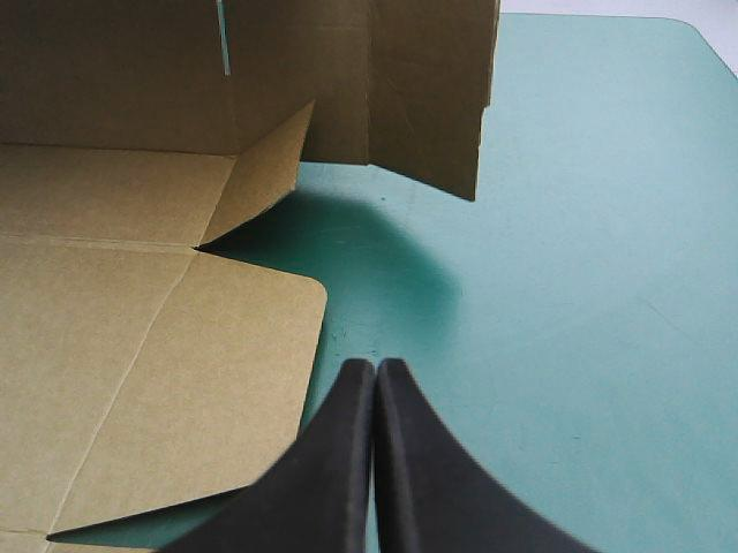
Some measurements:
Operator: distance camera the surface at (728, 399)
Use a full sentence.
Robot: The range from the camera to the surface at (728, 399) is 0.30 meters.
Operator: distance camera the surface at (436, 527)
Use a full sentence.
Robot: The range from the camera to the surface at (436, 527) is 0.06 meters.
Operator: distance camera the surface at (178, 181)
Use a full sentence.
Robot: The range from the camera to the surface at (178, 181) is 0.41 meters.
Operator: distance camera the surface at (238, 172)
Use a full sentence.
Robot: The range from the camera to the surface at (238, 172) is 0.41 meters.
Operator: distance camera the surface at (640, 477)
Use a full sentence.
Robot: The range from the camera to the surface at (640, 477) is 0.26 meters.
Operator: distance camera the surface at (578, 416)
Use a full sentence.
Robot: The range from the camera to the surface at (578, 416) is 0.29 meters.
